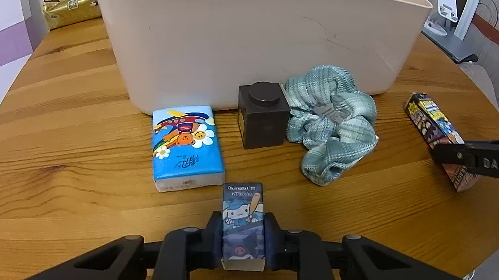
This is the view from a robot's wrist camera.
How wide must the gripper open to fit around the blue picture box @ x=186, y=147? (in millimetres) 46mm
depth check: the blue picture box @ x=186, y=147 vs the beige plastic bin, which is farther The blue picture box
Is the gold-wrapped package farther from the camera than the small cartoon-printed box @ x=244, y=248, or is it the other way around? The gold-wrapped package
